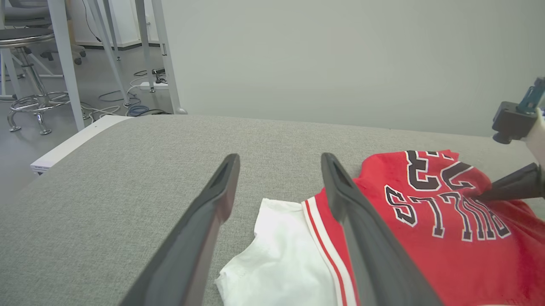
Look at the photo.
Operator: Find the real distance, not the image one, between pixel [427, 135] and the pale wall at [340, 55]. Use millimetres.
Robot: ~311mm.
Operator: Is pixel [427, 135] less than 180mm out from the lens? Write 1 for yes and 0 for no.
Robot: 0
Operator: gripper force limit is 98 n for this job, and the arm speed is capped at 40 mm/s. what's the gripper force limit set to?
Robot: the gripper force limit is 98 n.
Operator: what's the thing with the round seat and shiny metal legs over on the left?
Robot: a stool
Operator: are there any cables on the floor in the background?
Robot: yes, there are some cables lying on the floor in the back.
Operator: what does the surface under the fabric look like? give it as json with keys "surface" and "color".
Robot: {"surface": "speckled tabletop", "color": "grey"}
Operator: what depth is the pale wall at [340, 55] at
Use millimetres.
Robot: ~588mm.
